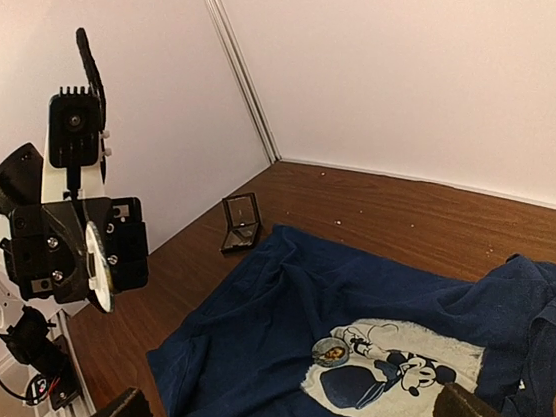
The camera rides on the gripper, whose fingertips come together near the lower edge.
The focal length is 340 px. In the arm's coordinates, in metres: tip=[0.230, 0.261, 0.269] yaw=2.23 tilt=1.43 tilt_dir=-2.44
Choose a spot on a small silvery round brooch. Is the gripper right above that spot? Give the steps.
Small silvery round brooch: at (330, 350)
Where the gripper would land: below the picture
Gap right in the picture ≈ -0.026 m
Gap up in the picture ≈ 0.192 m
Picture right, in the arm's axes = (cos(yaw), sin(yaw)) = (cos(2.23), sin(2.23)) = (-0.612, 0.790)
Picture up, in the arm's axes = (-sin(yaw), cos(yaw)) = (-0.790, -0.612)
Move = gap right × picture right + gap up × picture up = -0.026 × (-0.612, 0.790) + 0.192 × (-0.790, -0.612) = (-0.136, -0.138) m
Goal = tip + move = (0.230, 0.261) + (-0.136, -0.138) = (0.094, 0.123) m
Length of the move = √((-0.136)² + (-0.138)²) = 0.194 m
Lined up (within 0.02 m)? 0.194 ≥ 0.02, so no
